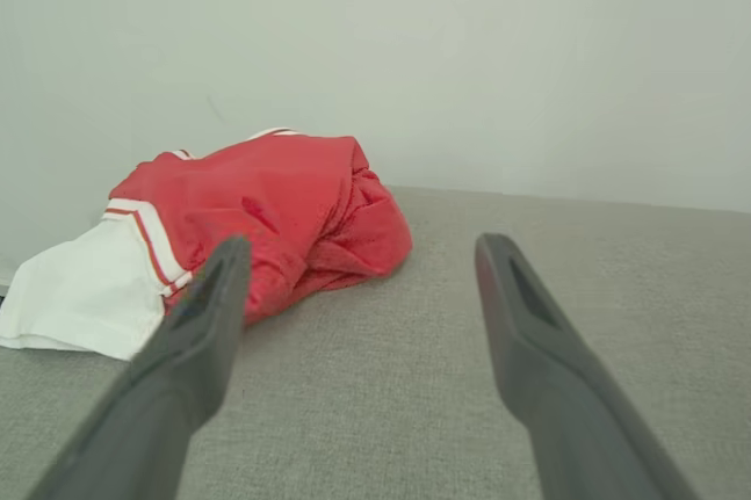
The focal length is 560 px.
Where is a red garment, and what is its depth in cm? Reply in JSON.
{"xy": [289, 191], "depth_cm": 31.5}
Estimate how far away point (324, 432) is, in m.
0.26
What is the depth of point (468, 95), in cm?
62.5
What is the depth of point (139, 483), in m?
0.07
